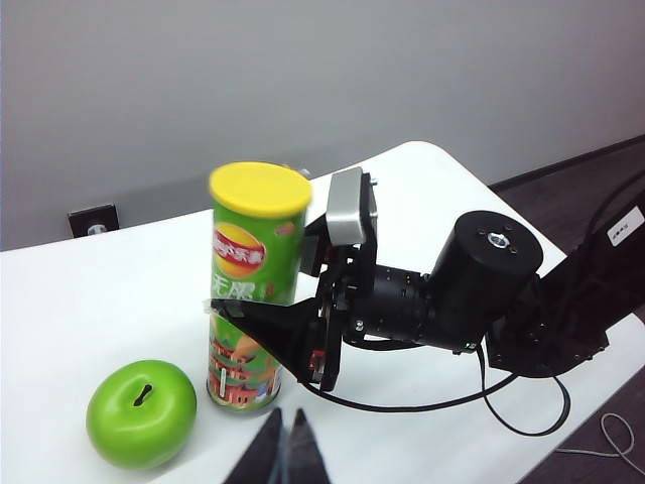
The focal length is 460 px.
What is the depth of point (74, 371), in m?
0.42
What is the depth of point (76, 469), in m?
0.36
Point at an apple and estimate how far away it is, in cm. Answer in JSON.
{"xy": [139, 418], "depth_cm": 33.4}
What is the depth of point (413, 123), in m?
1.27
